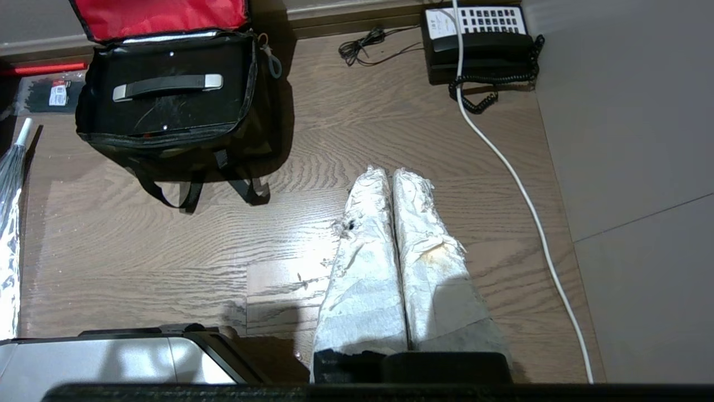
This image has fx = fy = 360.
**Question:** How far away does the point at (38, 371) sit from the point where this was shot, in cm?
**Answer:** approx. 40.5 centimeters

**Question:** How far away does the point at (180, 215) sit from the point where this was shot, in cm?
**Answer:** approx. 71.2 centimeters

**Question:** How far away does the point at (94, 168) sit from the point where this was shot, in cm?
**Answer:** approx. 75.5 centimeters

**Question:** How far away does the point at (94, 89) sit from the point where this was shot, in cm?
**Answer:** approx. 62.8 centimeters

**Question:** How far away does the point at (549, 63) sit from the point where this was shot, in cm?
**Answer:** approx. 66.5 centimeters

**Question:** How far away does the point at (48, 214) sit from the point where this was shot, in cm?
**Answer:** approx. 73.4 centimeters

